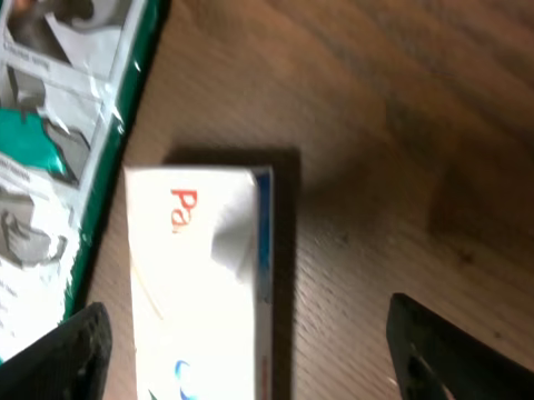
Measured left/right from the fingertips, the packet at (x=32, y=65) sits 85 millimeters to the left.
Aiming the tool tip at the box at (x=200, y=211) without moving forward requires 13 millimeters to the left and 18 millimeters up.
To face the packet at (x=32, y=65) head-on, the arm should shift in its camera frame up.
